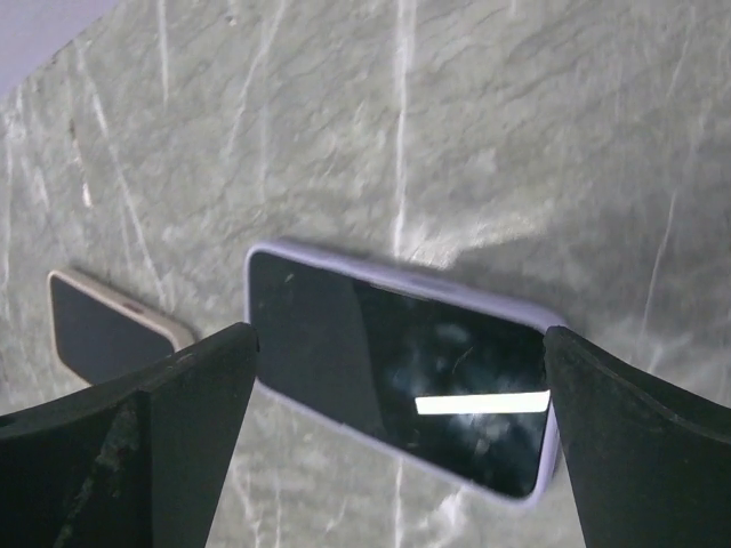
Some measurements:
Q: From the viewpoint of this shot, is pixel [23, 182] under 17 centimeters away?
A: no
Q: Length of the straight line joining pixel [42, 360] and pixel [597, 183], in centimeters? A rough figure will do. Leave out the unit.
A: 45
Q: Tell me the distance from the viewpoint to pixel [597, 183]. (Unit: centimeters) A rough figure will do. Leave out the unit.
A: 15
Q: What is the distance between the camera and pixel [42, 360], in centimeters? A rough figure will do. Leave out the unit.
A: 43
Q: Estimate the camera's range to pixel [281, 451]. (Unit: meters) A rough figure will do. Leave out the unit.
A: 0.27
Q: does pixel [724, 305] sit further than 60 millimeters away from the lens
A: yes
